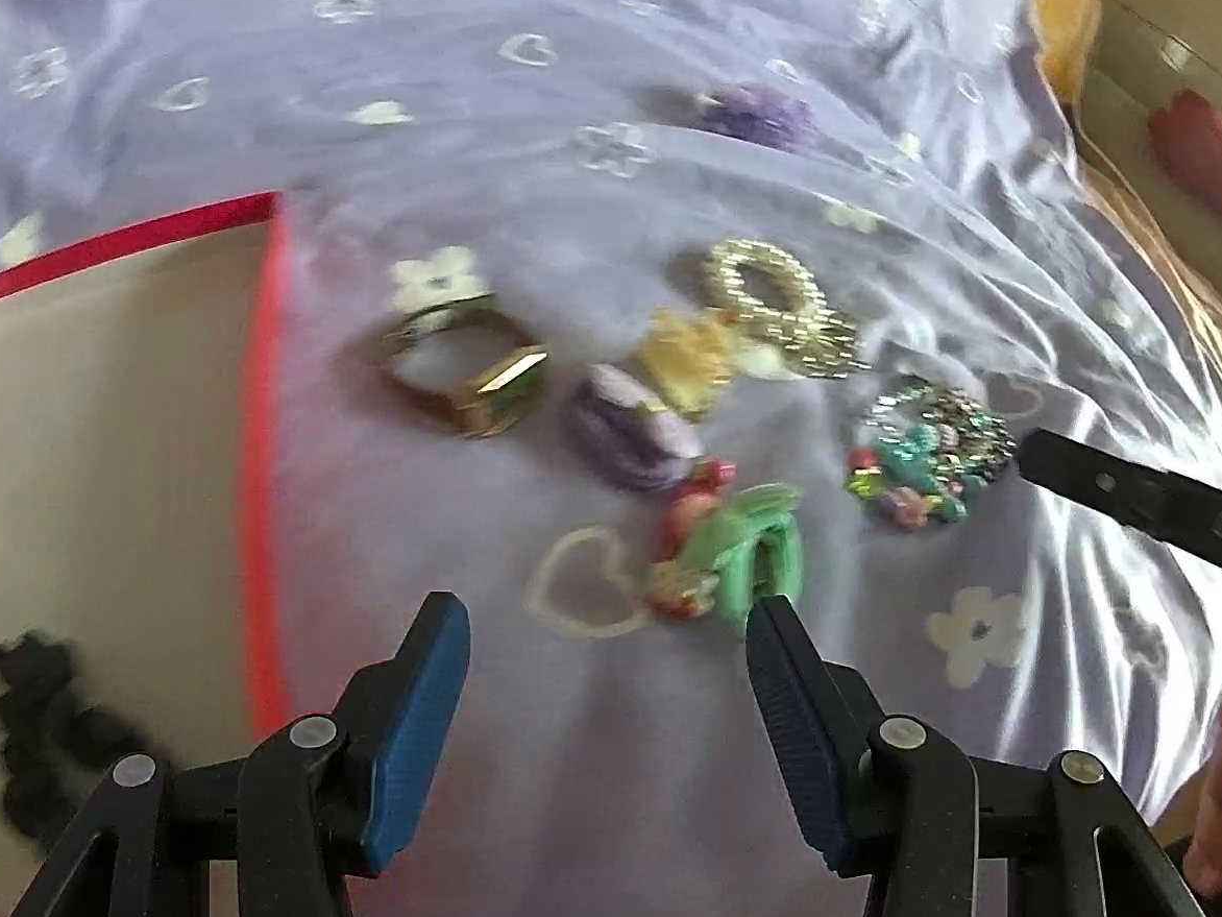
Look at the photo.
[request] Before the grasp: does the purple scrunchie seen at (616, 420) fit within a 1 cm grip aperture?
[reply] No
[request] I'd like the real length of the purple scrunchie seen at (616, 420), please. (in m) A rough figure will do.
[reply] ~0.05 m
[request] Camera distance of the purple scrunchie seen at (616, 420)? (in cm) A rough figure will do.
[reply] ~23 cm
